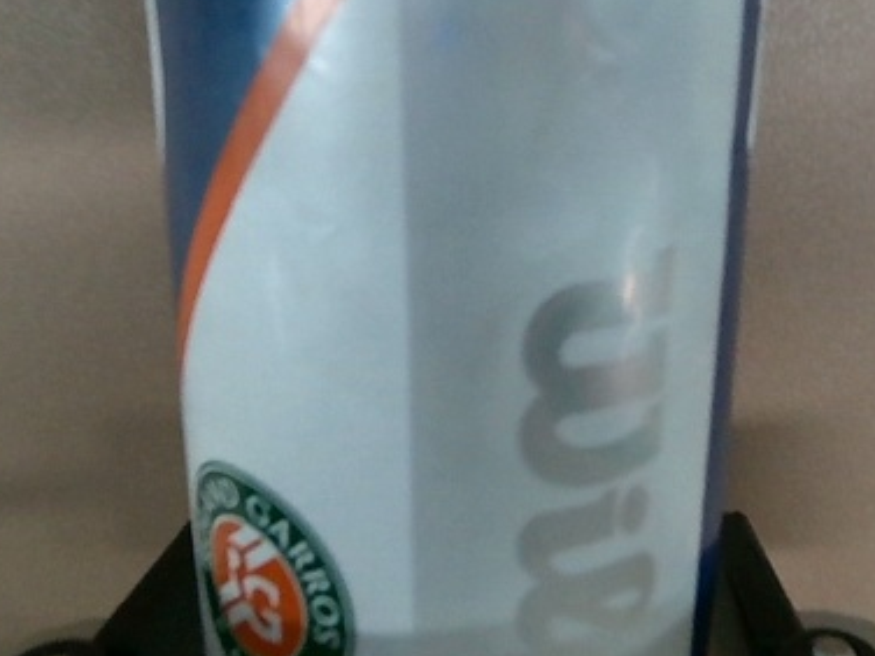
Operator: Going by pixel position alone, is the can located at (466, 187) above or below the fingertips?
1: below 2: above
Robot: 2
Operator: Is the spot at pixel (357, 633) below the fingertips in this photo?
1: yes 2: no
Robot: 1
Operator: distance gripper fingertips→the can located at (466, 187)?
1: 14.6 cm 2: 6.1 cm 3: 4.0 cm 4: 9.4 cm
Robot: 4
